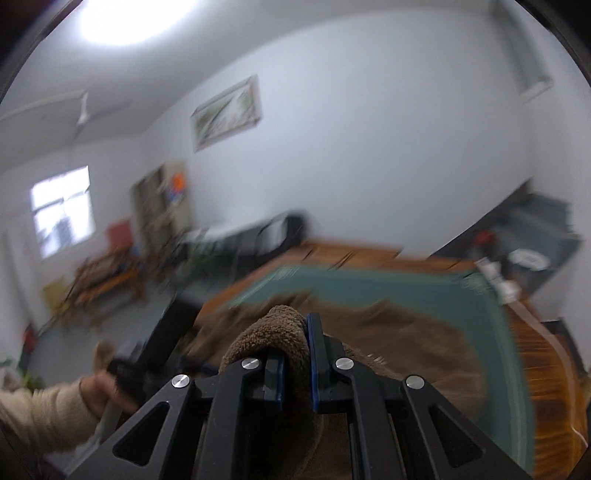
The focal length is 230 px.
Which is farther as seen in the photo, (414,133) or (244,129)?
(244,129)

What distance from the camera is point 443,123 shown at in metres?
1.420

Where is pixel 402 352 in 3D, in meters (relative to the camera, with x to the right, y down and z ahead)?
(0.181, 0.161, 0.348)

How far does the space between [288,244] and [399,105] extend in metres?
1.831

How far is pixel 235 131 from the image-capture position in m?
2.448

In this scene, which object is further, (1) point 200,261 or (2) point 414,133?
(1) point 200,261

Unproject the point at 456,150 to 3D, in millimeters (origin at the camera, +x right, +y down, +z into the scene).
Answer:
(1370, -961, 1461)

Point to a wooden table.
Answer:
(536, 355)

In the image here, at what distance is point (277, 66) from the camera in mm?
1871

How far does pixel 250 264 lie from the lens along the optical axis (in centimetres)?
281.0

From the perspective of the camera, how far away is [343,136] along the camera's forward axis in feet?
6.287

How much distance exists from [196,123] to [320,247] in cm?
261.7

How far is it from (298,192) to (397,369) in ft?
7.377

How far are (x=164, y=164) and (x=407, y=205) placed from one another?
3348 millimetres

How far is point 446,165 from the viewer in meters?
1.564

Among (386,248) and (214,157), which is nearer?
(386,248)

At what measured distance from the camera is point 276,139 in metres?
2.253

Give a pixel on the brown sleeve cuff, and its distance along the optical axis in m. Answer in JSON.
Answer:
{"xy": [273, 332], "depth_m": 0.091}

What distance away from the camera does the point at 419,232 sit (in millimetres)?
1900
